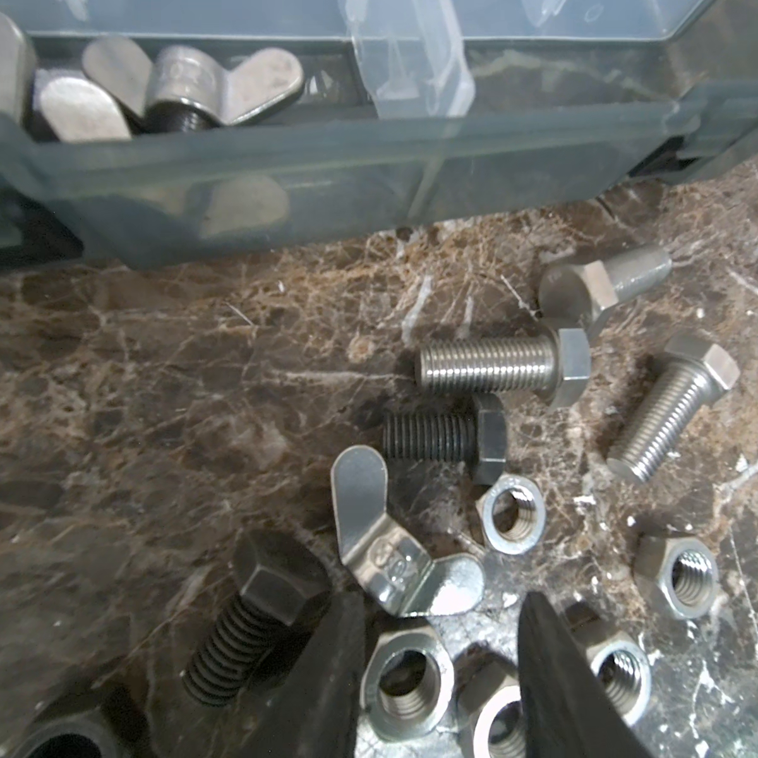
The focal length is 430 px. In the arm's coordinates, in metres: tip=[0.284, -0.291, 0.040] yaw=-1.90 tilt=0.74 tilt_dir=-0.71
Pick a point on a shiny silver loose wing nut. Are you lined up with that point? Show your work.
Shiny silver loose wing nut: at (396, 537)
Spot straight below the gripper: (418, 597)
Offset right in the image: about -0.007 m
Offset up in the image: about 0.015 m
Image right, in the arm's axes = (cos(yaw), sin(yaw)) = (cos(-1.90), sin(-1.90)) = (-0.323, -0.946)
Image up, in the arm's axes = (-sin(yaw), cos(yaw)) = (0.946, -0.323)
Move = offset right * image right + offset up * image up = -0.007 * (-0.323, -0.946) + 0.015 * (0.946, -0.323) = (0.016, 0.002) m
New position = tip + move = (0.284, -0.291) + (0.016, 0.002) = (0.300, -0.289) m
Length of the move = sqrt(0.016^2 + 0.002^2) = 0.016 m
Lined up (within 0.02 m)? 0.016 < 0.02, so yes
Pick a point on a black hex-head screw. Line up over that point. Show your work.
Black hex-head screw: at (259, 624)
Spot straight below the gripper: (418, 597)
Offset right in the image: about -0.039 m
Offset up in the image: about -0.002 m
Image right, in the arm's axes = (cos(yaw), sin(yaw)) = (cos(-1.90), sin(-1.90)) = (-0.323, -0.946)
Image up, in the arm's axes = (-sin(yaw), cos(yaw)) = (0.946, -0.323)
Move = offset right * image right + offset up * image up = -0.039 * (-0.323, -0.946) + (-0.002) * (0.946, -0.323) = (0.011, 0.038) m
New position = tip + move = (0.284, -0.291) + (0.011, 0.038) = (0.295, -0.253) m
Length of the move = sqrt(0.011^2 + 0.038^2) = 0.040 m
Already lined up (within 0.02 m)? 0.040 >= 0.02, so no
